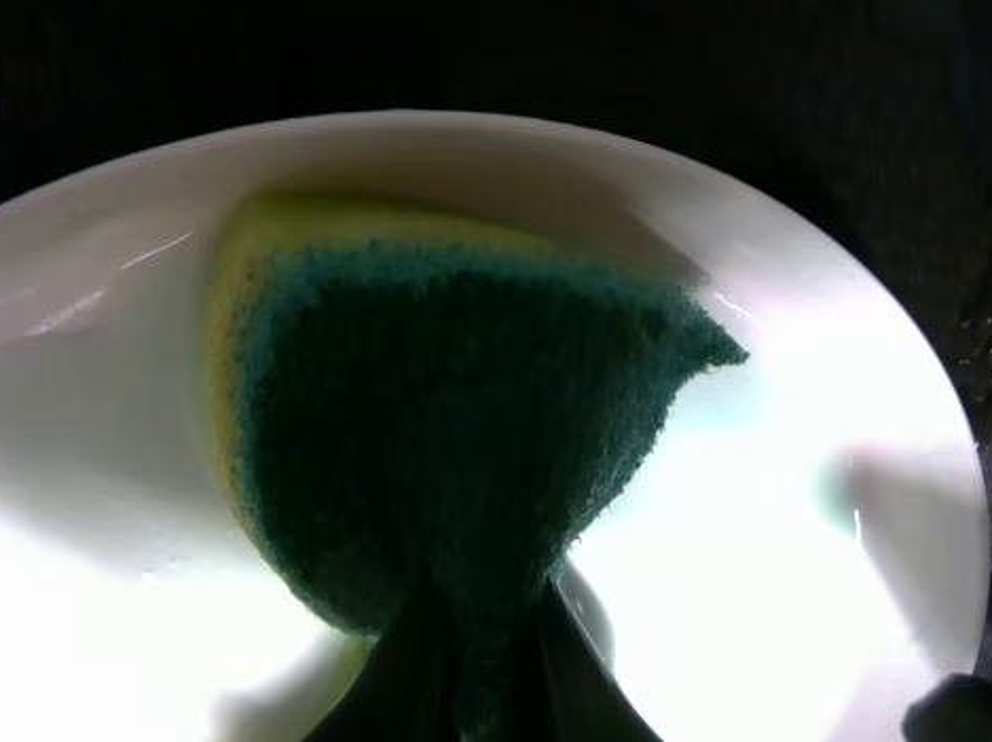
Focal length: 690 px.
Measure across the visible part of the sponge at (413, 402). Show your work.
Real span ≈ 6.6 cm
Edge pixels: (293, 591), (523, 233)
Span in the image = √((523 − 293)² + (591 − 233)²) = 426 px
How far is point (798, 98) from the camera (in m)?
0.097
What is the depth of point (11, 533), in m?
0.106
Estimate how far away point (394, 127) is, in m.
0.090
